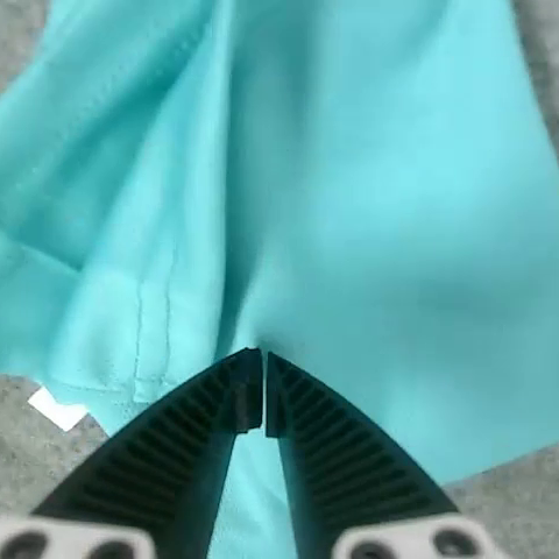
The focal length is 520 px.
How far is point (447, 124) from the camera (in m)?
0.124
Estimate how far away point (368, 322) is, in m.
0.147
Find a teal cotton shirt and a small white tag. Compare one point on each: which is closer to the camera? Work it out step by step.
Teal cotton shirt: pixel (318, 183), depth ≈ 13.1 cm
Small white tag: pixel (65, 416), depth ≈ 17.6 cm
Compare the depths: 13.1 < 17.6
Answer: teal cotton shirt
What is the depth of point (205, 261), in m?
0.135
